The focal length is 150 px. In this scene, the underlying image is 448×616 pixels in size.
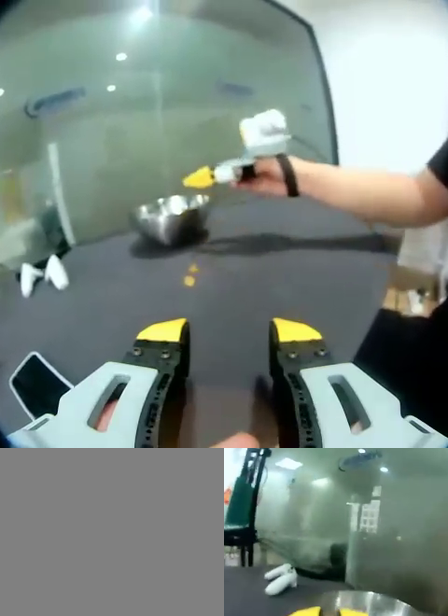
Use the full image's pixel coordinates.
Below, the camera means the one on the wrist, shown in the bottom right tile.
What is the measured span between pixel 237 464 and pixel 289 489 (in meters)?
3.314

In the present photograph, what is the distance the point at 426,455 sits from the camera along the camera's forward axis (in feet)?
1.197

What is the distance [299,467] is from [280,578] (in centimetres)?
80.7

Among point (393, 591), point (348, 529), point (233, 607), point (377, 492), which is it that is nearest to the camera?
point (233, 607)

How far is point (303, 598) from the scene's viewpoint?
0.391m

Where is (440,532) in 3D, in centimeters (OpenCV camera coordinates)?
(30.1, -0.3, 34.7)

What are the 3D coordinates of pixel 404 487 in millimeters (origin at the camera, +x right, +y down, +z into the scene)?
(228, -149, 436)

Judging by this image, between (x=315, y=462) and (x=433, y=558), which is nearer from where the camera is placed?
(x=433, y=558)

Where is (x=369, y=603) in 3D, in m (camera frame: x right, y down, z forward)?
(0.068, 0.140, 0.261)

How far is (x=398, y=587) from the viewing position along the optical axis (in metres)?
0.439

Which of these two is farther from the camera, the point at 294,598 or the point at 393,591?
the point at 393,591

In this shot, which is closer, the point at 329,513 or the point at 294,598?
the point at 294,598

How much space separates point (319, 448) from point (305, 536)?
1.812 feet

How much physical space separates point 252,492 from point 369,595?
818mm

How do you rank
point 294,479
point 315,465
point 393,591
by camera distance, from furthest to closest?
1. point 294,479
2. point 315,465
3. point 393,591

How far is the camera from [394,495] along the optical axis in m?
0.465

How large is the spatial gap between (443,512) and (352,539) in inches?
14.54

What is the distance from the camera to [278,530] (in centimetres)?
119.8

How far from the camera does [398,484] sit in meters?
0.451

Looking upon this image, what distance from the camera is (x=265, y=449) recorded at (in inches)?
28.64

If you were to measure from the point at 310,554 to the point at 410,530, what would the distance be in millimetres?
563

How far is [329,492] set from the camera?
712 mm

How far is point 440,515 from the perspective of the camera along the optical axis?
346 mm
